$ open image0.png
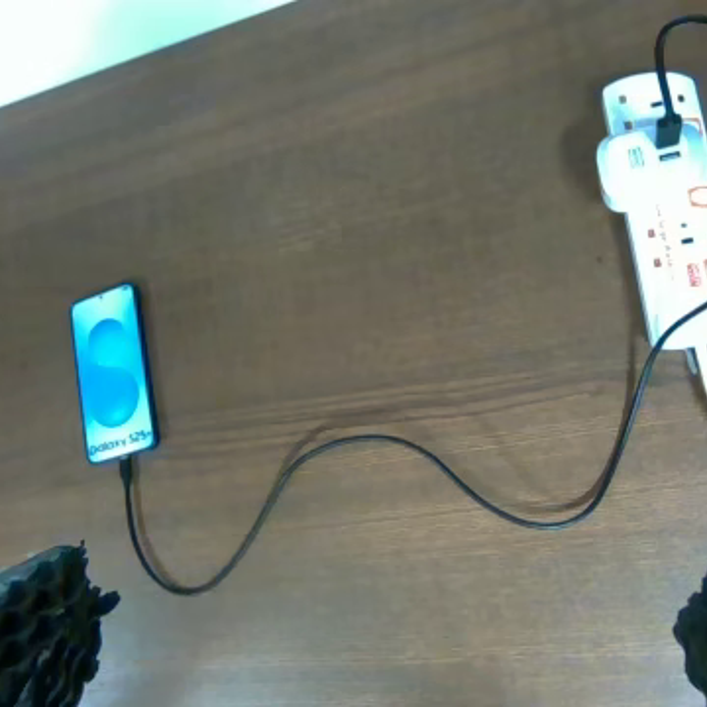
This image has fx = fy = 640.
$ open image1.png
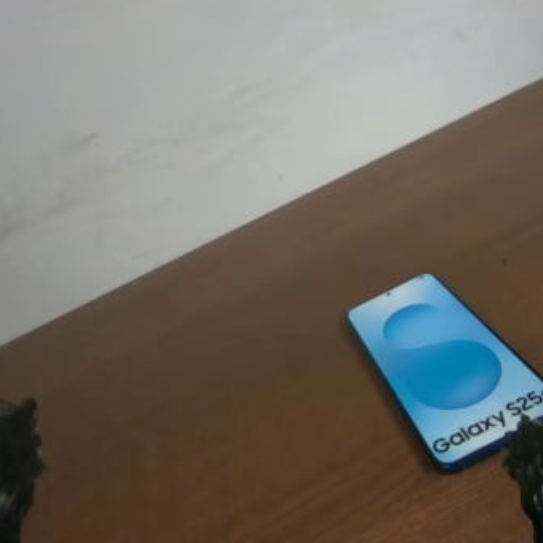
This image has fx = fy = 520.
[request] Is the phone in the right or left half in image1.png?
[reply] right
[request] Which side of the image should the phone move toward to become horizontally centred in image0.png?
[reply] right
